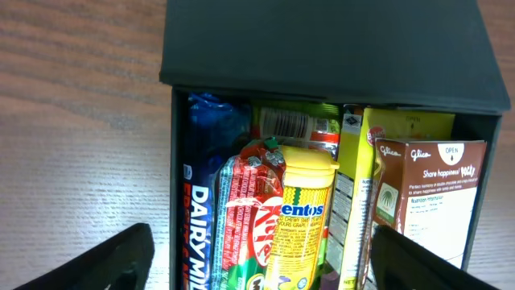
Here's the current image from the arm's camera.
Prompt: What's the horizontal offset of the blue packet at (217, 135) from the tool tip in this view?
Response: left 2.4 centimetres

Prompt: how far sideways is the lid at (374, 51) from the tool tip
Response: right 6.4 centimetres

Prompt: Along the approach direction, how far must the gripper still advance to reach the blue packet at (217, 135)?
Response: ~7.2 centimetres

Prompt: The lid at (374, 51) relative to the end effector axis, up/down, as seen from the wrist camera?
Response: up 5.5 centimetres

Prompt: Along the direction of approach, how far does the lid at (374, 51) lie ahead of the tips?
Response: ~8.2 centimetres

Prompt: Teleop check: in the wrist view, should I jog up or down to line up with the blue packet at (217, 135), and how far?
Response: up 0.9 centimetres

